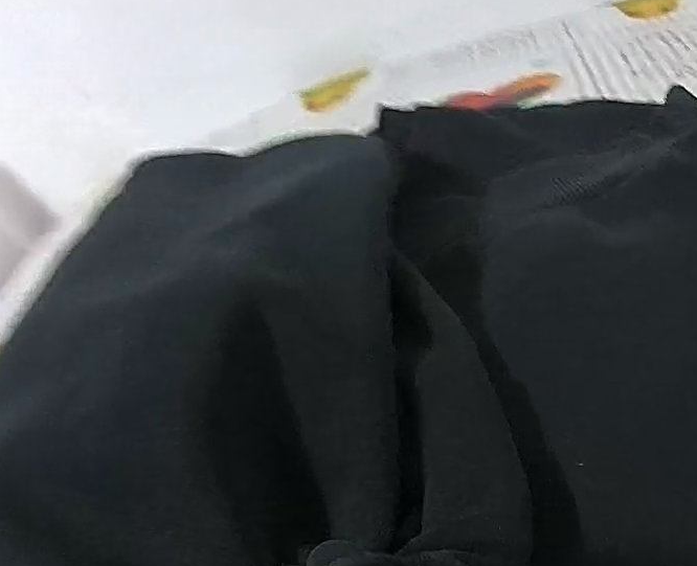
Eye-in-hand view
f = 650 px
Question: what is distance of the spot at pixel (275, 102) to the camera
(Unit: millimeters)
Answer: 519 millimetres

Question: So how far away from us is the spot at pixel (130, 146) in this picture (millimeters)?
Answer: 573 millimetres

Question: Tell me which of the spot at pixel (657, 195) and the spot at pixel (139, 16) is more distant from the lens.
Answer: The spot at pixel (139, 16)

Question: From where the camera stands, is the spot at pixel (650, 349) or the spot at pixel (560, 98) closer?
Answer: The spot at pixel (650, 349)

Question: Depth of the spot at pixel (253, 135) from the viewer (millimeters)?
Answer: 483 millimetres

